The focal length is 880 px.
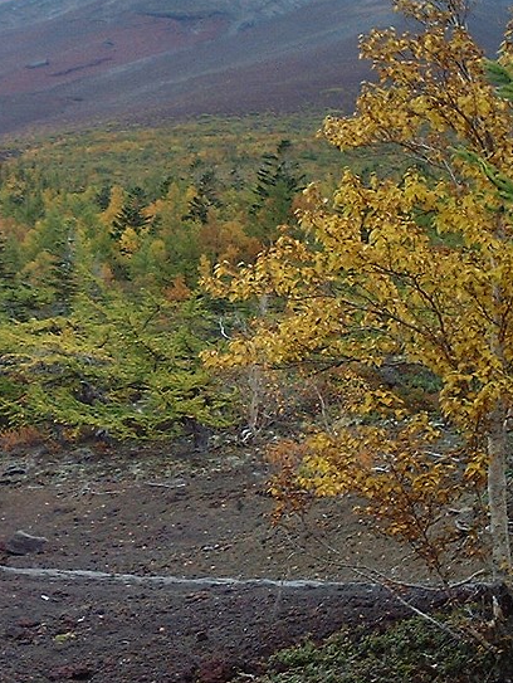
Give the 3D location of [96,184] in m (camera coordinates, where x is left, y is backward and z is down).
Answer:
(5.93, -32.60, -5.83)

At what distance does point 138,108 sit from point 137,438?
159ft

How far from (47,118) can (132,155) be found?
26359 mm

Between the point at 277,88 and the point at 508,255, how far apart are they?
55.3m

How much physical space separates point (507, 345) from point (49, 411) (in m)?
10.5

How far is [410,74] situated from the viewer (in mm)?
5034

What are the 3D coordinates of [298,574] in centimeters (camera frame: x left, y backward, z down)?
(-43, -911, 237)

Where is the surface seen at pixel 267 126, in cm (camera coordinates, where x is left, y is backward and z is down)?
(-55, -4538, -1122)

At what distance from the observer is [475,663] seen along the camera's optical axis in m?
5.31

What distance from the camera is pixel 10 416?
1623cm

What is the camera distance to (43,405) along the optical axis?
13914 millimetres

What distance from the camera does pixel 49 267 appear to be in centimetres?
1948

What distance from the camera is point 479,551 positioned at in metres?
5.20

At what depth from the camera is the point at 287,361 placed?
5.09 metres

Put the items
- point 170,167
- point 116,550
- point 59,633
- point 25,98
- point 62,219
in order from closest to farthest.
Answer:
point 59,633, point 116,550, point 62,219, point 170,167, point 25,98

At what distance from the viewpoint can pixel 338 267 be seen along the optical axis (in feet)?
15.9

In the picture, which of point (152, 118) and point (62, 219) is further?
point (152, 118)

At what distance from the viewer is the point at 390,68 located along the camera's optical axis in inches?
200

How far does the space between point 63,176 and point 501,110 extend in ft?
103

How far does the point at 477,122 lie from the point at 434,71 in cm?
46

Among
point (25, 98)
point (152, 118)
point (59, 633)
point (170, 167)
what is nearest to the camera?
point (59, 633)

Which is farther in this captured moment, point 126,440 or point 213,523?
point 126,440
